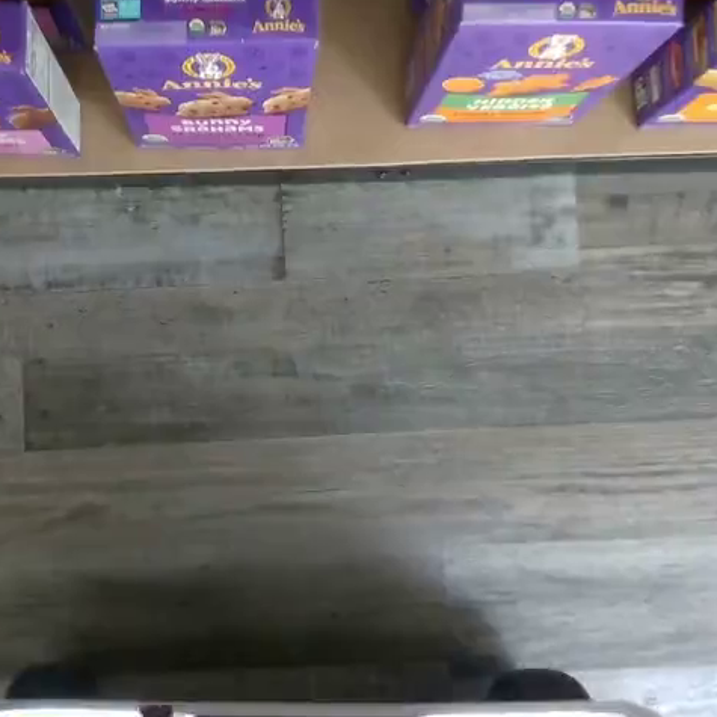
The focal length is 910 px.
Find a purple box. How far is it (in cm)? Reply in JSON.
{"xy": [209, 68], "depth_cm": 59.3}
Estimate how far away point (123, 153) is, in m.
0.761
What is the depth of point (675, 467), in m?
0.799
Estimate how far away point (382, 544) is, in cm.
79.6
